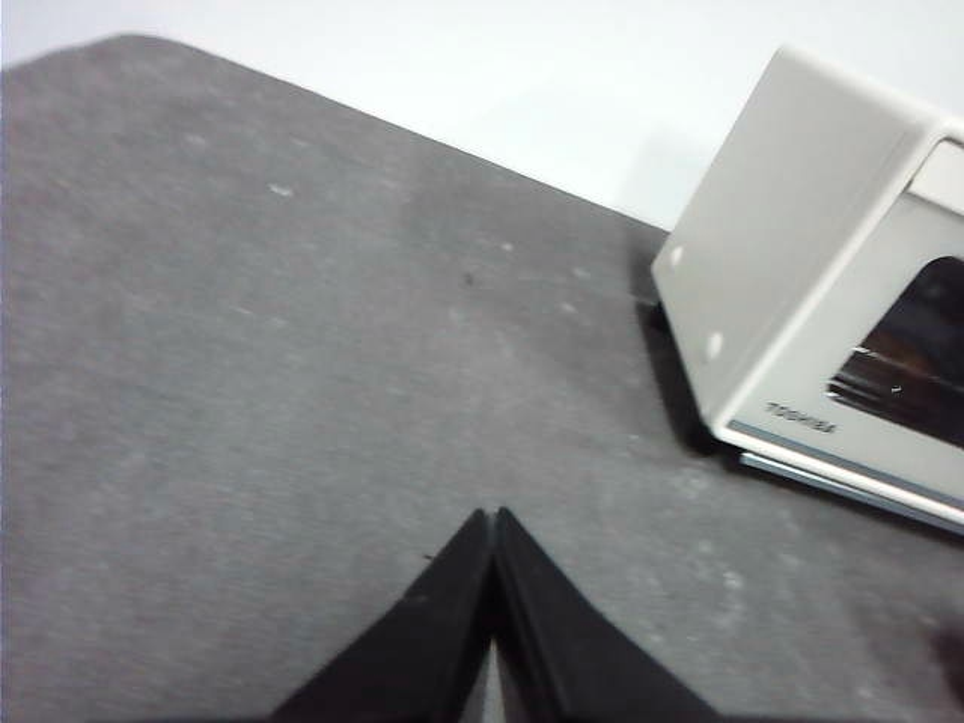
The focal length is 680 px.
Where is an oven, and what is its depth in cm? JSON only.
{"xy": [821, 270], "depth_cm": 32.1}
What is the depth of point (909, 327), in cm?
33.4
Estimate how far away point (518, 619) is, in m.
0.083
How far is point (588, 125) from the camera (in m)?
0.695
